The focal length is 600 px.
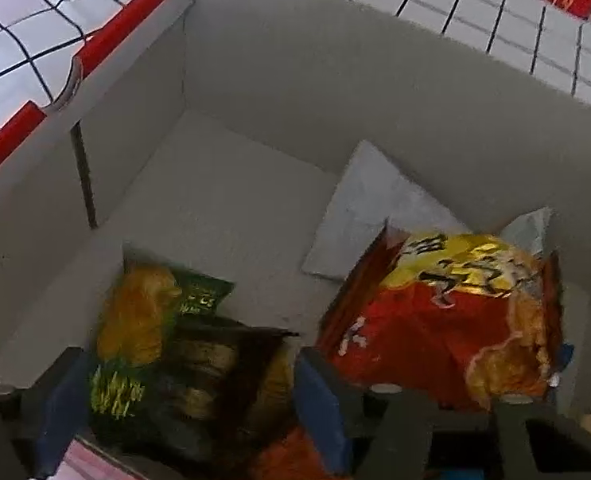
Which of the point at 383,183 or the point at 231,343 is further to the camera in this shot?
the point at 383,183

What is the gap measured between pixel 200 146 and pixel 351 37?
0.365 ft

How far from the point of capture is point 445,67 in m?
0.265

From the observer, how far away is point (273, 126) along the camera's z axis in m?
0.330

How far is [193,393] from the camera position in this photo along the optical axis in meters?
0.221

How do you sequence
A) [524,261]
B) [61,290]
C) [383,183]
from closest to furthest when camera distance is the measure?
[524,261] < [61,290] < [383,183]

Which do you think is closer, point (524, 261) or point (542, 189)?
point (524, 261)

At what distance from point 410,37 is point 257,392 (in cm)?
16.9

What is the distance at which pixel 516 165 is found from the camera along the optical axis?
0.286 m

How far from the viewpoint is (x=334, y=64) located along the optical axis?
0.286 metres

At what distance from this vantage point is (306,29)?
277 millimetres

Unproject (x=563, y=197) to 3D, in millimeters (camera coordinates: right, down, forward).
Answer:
(140, -20, 286)

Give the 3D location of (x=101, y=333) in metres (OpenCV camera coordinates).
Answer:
(-0.085, 0.042, 0.251)

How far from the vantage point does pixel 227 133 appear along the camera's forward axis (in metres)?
0.340

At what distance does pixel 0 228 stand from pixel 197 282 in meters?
0.089

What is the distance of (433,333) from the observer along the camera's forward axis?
21.1cm

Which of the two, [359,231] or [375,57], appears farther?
[359,231]

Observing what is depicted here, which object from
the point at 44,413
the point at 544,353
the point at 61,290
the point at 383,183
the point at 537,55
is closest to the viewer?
the point at 44,413

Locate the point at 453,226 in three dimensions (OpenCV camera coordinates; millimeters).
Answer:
(80, -6, 294)

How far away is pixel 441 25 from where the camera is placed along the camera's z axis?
441mm

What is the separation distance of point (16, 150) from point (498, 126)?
21.6 centimetres

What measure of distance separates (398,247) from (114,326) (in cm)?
12.5

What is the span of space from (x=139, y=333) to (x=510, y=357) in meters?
0.148
